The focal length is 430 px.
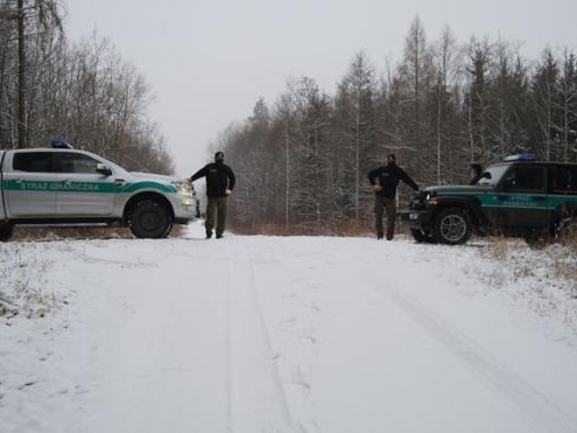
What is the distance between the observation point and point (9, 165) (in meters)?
8.46

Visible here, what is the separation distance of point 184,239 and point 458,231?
601cm

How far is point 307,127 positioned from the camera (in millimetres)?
33560

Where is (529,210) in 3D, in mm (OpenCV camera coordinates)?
(5279, -127, 9446)

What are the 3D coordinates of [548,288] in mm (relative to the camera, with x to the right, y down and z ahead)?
(3283, 913, 5452)

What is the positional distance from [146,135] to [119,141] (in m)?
17.9

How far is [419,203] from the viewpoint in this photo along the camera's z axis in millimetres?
9925

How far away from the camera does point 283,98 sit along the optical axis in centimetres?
4006

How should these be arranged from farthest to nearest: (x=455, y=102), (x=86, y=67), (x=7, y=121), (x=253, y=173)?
1. (x=253, y=173)
2. (x=455, y=102)
3. (x=86, y=67)
4. (x=7, y=121)

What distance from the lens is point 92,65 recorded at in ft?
82.3

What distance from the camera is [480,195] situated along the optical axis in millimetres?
9470

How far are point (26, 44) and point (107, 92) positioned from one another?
794cm

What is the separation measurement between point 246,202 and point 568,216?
42.4m

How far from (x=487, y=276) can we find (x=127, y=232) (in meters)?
14.5

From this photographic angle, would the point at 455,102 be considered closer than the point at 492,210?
No

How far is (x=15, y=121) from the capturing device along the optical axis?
17391 millimetres

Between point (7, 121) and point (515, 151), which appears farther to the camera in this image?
point (515, 151)

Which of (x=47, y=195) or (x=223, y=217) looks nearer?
(x=47, y=195)

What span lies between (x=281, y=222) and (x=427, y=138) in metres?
14.1

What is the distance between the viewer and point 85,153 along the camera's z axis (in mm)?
9030

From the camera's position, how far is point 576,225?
8.77 meters

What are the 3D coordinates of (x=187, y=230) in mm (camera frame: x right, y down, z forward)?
(-6329, 874, 26994)

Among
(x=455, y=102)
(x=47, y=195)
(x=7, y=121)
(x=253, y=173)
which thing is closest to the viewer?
(x=47, y=195)
